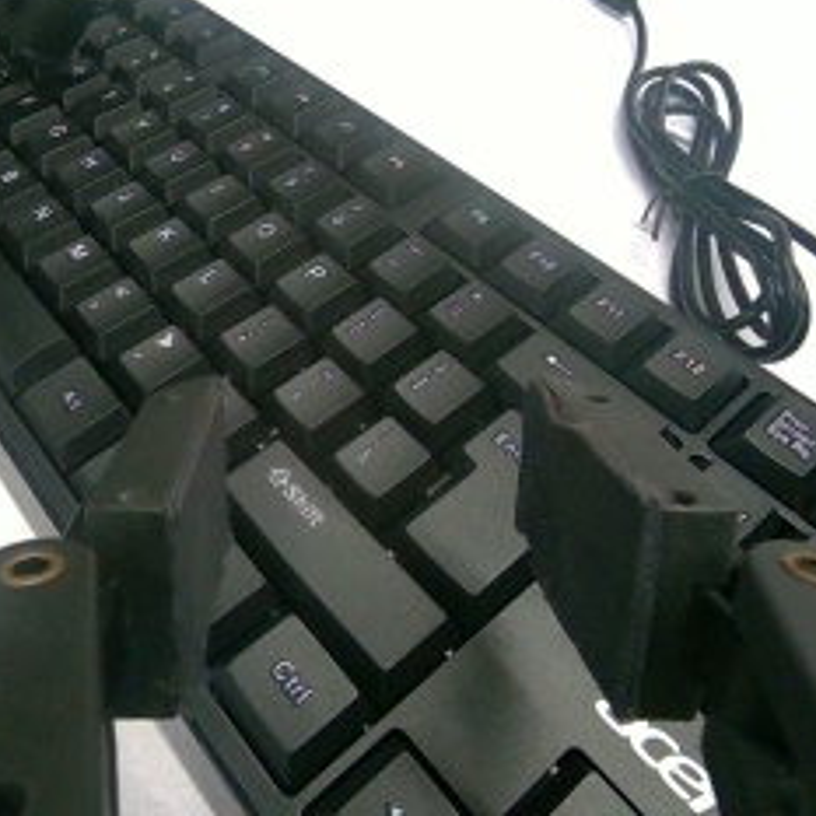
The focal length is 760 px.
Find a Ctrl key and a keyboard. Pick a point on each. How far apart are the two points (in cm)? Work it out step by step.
Ctrl key: at (295, 705), depth ~ 11.7 cm
Keyboard: at (152, 218), depth ~ 18.6 cm
Gap across the image ~ 9.8 cm
Depth gap = 18.6 - 11.7 = 6.9 cm
Distance = sqrt(gap across the image**2 + depth gap**2) = sqrt(9.8**2 + 6.9**2) = 12.0 cm
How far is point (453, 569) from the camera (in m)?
0.13
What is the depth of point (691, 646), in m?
0.07
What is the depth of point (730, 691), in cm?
6.7
